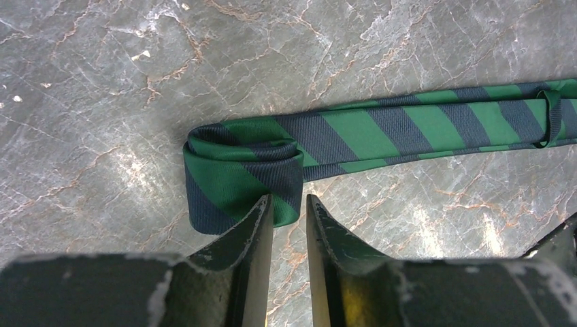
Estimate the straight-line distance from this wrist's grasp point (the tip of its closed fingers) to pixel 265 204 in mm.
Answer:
23

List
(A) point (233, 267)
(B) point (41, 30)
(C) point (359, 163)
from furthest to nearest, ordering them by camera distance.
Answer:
1. (C) point (359, 163)
2. (B) point (41, 30)
3. (A) point (233, 267)

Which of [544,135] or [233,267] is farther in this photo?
[544,135]

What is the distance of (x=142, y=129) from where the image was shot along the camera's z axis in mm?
155

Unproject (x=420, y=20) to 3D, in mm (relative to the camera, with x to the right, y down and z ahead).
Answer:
(86, -97, 198)

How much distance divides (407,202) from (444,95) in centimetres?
8.2

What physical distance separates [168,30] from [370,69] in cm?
12.2

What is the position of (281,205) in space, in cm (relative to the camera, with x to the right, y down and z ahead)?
(-0.6, 2.1, 15.3)

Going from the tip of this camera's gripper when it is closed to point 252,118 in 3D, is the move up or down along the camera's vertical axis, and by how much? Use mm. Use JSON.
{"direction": "up", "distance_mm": 45}

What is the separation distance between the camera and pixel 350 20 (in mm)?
182

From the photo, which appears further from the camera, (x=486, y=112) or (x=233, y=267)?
(x=486, y=112)

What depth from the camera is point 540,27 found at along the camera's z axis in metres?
0.235

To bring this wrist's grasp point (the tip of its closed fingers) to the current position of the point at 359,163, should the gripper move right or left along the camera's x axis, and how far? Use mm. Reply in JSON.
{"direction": "right", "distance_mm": 46}

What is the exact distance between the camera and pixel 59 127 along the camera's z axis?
0.469ft

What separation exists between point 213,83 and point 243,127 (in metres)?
0.029

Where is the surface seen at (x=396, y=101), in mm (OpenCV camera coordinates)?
(69, -42, 196)

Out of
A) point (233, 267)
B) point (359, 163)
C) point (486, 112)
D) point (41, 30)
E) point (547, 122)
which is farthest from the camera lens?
point (547, 122)

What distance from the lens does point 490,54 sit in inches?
8.78

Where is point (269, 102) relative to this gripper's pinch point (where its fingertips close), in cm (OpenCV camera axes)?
(-1.2, -5.5, 2.5)

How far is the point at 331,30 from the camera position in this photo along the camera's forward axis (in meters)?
0.179

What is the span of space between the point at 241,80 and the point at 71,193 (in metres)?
0.107

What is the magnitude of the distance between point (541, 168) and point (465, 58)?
13.9 cm

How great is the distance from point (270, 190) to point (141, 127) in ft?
0.250

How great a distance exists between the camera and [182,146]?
0.163 m

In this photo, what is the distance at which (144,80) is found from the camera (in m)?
0.151

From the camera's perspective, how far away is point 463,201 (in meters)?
0.242

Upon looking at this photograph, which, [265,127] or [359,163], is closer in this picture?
[265,127]
